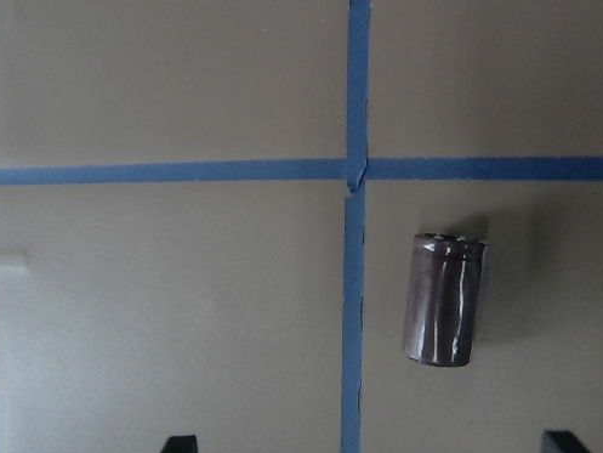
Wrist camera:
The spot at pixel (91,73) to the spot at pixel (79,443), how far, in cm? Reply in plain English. The spot at pixel (79,443) lies at a distance from the spot at pixel (91,73) of about 21.4 centimeters.
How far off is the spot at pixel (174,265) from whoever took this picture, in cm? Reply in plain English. The distance between the lens and the spot at pixel (174,265) is 30.1 centimeters.
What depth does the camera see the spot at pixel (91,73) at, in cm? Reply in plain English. The distance between the lens and the spot at pixel (91,73) is 31.6 centimeters.
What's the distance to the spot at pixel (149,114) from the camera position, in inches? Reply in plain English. From the lens, the spot at pixel (149,114) is about 11.9 inches away.
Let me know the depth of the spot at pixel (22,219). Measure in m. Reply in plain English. The range from the camera to the spot at pixel (22,219) is 0.340 meters.
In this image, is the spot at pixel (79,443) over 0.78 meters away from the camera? No.
